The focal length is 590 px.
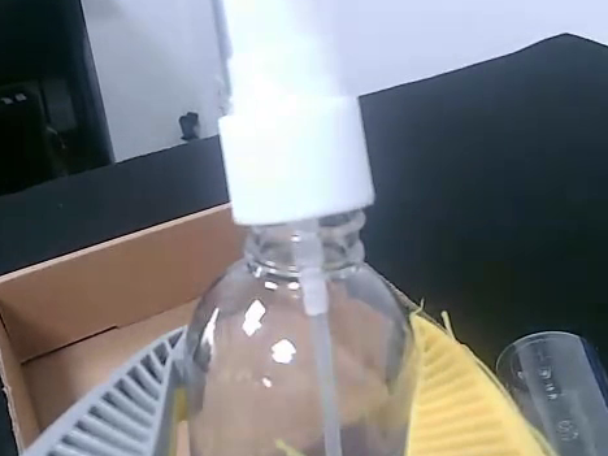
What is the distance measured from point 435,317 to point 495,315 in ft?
0.112

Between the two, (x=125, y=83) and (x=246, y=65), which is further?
(x=125, y=83)

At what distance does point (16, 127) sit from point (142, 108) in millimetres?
358

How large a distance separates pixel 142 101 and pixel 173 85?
0.345ft

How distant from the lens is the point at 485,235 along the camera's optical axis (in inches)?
16.09

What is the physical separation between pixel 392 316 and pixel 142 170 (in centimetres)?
41.9

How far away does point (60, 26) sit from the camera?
1501 mm

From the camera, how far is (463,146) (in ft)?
1.728

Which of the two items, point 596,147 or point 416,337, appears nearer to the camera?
point 416,337

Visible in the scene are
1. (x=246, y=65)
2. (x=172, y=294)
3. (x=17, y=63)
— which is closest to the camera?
(x=246, y=65)

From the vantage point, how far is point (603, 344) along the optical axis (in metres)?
0.323

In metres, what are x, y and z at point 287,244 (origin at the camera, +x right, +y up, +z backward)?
(-0.003, -0.003, -0.096)

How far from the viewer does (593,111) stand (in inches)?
23.02

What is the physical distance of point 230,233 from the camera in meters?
0.314

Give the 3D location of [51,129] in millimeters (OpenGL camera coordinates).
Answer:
(-702, 274, -1624)

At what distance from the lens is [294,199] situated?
0.092m

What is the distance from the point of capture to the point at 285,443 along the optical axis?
97 mm

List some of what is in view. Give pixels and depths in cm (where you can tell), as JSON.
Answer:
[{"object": "uncapped bottle", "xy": [569, 396], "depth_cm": 27.9}, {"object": "box", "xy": [77, 292], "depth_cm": 29.2}, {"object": "clear plastic bottle", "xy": [296, 421]}]
